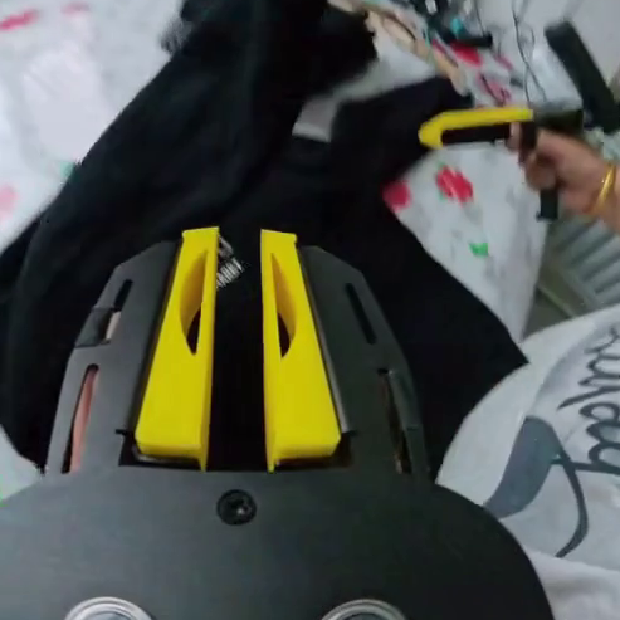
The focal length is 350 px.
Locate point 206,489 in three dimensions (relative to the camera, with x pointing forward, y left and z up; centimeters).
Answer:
(5.4, 1.6, -3.0)

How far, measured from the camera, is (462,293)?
1.475 feet

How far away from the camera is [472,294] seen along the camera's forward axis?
45.3cm

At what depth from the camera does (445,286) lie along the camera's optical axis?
44.6 centimetres

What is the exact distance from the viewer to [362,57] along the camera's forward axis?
52.9 centimetres

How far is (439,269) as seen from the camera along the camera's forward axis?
455 millimetres

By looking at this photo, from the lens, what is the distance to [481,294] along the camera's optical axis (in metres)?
0.461

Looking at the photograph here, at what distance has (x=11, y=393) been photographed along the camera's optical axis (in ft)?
0.786

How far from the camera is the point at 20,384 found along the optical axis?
24.4cm

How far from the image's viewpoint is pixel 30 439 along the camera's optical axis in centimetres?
23.7
